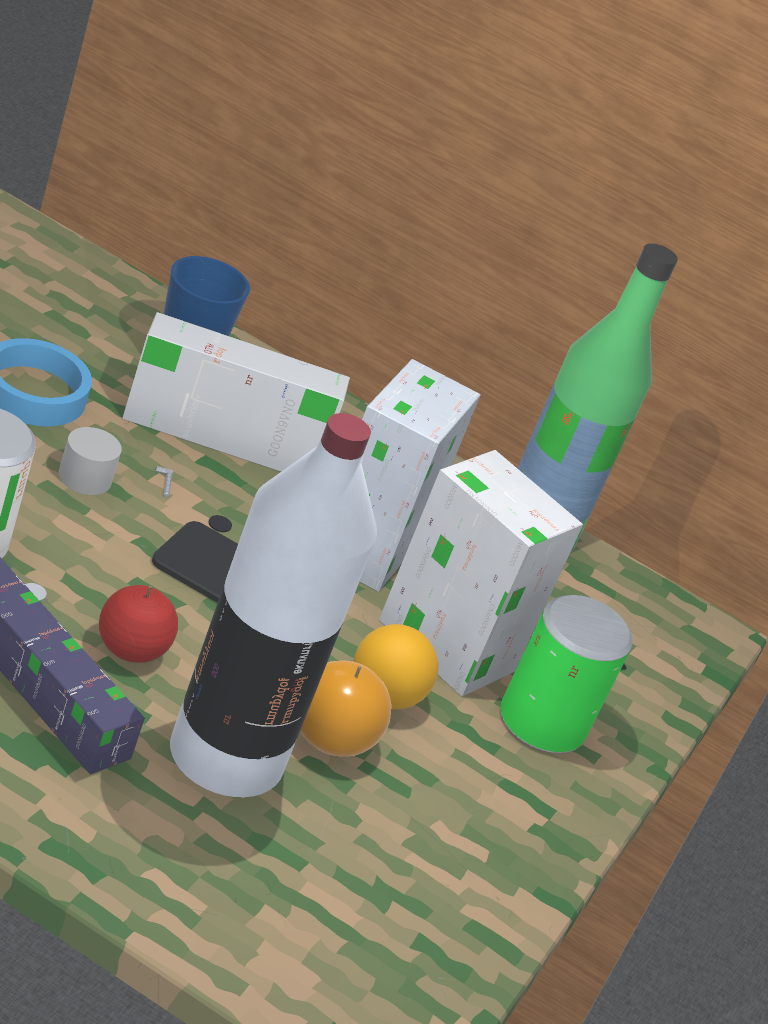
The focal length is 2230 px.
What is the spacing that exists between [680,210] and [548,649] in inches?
23.54

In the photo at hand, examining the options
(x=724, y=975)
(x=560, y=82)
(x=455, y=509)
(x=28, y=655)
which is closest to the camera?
(x=28, y=655)

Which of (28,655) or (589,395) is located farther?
(589,395)

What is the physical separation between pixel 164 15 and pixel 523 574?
2.908ft

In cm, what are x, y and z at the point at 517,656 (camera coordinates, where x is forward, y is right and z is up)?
(182.2, 10.9, -11.8)

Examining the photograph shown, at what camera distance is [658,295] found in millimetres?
1847

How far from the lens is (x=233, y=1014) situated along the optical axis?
1469 mm

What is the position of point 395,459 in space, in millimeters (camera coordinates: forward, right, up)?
(1798, 9, 42)

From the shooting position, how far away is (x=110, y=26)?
235.7cm

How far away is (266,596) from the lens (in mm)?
1518

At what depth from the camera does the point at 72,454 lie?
183.2cm

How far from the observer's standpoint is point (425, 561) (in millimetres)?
1782

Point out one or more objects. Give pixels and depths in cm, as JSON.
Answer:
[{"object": "ball", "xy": [400, 662], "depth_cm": 171.2}]

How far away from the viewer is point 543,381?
2.294 meters

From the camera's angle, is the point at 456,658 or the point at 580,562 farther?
the point at 580,562

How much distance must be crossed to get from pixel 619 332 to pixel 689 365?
0.362 metres

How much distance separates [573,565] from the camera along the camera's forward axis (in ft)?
6.507

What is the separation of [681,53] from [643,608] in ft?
1.725
